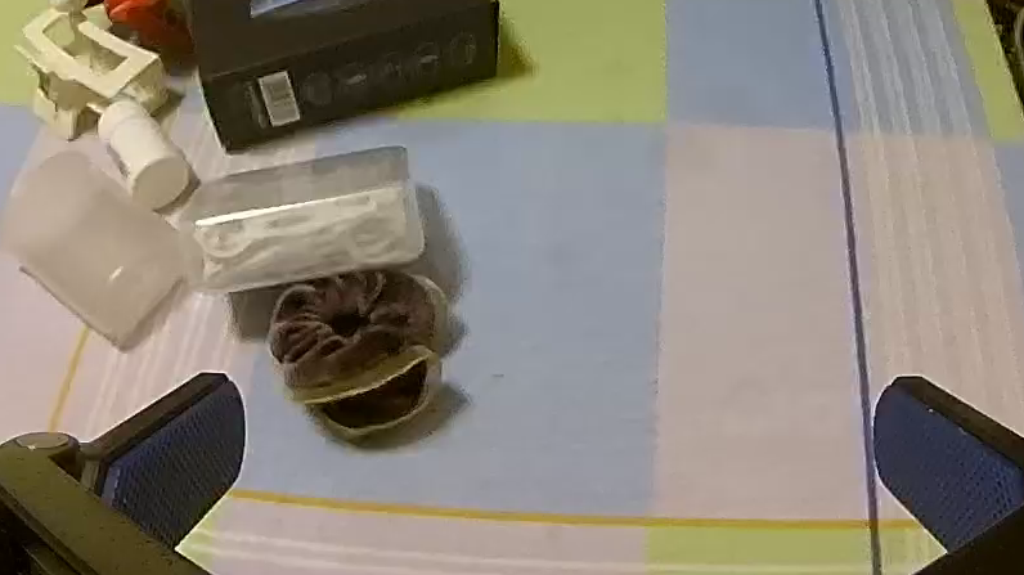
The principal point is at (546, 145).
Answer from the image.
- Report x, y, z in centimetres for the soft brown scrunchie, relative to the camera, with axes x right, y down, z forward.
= (-7.1, 6.2, 32.4)
